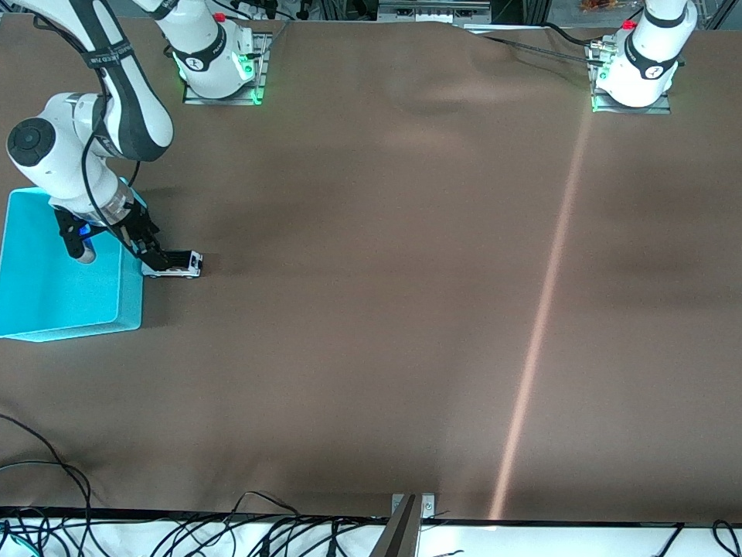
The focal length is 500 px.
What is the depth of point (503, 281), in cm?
110.4
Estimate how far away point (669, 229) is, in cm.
114.3
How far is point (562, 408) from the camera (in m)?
1.017
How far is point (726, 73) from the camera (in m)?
1.281
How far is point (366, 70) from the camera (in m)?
1.264
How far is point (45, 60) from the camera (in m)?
1.295
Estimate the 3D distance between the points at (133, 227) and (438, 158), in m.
0.663
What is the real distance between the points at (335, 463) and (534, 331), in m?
0.486
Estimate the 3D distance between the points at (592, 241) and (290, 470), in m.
0.798
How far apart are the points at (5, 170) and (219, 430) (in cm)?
83.8
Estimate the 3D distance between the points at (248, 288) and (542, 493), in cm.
73.6
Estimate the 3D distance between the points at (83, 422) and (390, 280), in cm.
68.1
